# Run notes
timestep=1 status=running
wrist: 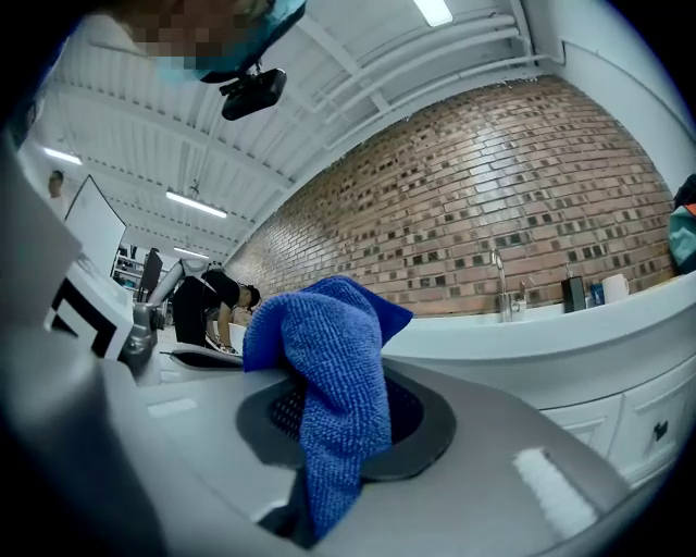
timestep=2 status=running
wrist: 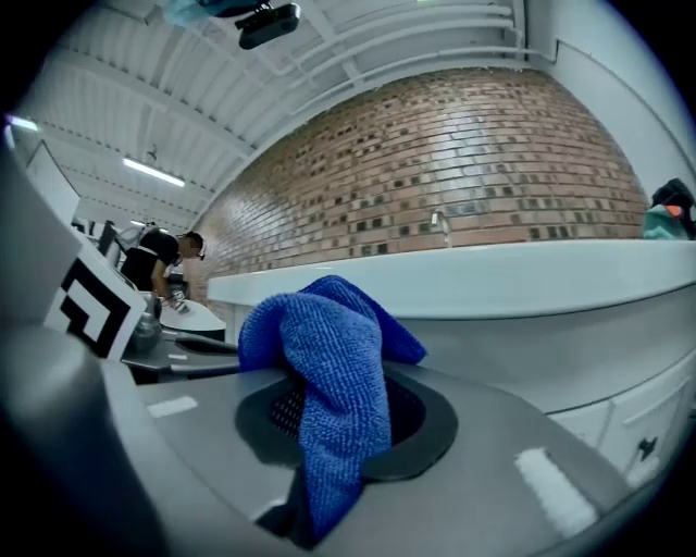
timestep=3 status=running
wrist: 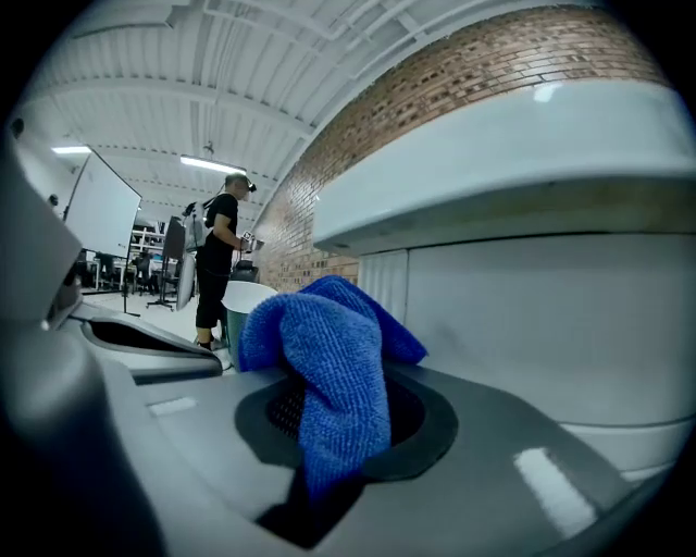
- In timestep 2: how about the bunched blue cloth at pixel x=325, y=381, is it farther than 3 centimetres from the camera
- yes
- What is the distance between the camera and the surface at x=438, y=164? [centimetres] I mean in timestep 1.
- ~77.3 centimetres
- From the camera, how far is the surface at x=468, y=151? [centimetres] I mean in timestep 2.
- ~51.6 centimetres
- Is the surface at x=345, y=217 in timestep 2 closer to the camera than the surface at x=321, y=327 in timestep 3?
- no
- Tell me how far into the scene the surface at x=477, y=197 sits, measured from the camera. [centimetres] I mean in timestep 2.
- ~48.9 centimetres
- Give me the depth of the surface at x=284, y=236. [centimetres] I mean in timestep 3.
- ~187.2 centimetres
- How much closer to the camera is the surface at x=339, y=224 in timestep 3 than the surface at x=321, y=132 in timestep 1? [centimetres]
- 146.9 centimetres
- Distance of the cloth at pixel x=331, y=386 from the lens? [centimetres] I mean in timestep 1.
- ~5.5 centimetres
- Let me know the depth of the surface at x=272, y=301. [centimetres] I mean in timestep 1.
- ~7.9 centimetres
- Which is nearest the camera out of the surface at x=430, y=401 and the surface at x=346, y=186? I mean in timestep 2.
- the surface at x=430, y=401
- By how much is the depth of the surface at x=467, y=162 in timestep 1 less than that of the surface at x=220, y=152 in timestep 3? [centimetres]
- 136.1 centimetres
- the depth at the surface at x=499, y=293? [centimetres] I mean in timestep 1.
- ~50.1 centimetres
